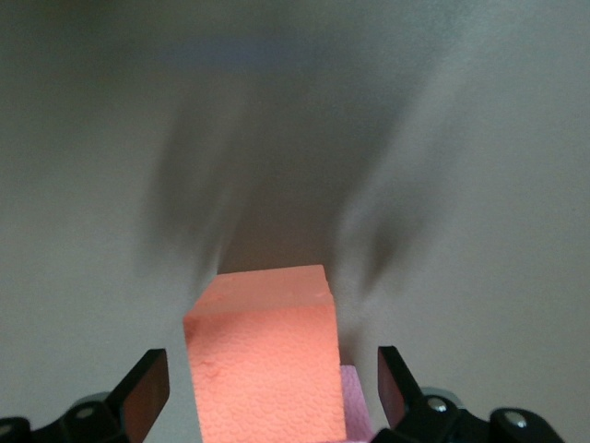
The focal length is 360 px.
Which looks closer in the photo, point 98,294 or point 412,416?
point 412,416

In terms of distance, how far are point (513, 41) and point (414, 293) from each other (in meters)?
0.137

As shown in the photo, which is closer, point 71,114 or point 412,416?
point 412,416

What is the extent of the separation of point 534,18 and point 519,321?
6.19 inches

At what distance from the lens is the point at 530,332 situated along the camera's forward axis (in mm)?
199

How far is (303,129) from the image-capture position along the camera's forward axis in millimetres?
183

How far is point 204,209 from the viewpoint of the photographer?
190 mm

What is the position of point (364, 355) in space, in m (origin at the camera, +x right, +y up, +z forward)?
(0.038, -0.076, 0.203)

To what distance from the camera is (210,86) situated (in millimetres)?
180

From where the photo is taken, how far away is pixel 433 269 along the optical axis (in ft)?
0.636

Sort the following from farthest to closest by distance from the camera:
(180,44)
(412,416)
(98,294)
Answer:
1. (98,294)
2. (180,44)
3. (412,416)

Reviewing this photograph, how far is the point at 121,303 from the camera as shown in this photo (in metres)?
0.199

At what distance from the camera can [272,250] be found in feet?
0.633

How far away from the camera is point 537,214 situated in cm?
18.8

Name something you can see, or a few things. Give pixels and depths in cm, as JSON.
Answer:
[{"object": "orange cube", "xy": [268, 361], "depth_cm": 14.0}]

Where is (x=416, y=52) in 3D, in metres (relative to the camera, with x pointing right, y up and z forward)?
(0.059, 0.085, 0.176)

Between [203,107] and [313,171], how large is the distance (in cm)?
6.5

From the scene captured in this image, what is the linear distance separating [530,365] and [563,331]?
0.027m
